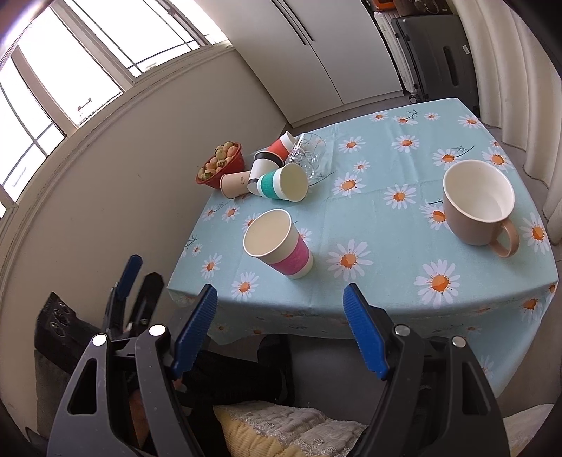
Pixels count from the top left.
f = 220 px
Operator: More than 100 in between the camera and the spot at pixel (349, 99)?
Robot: nope
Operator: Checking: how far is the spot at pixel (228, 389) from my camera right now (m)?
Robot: About 0.36 m.
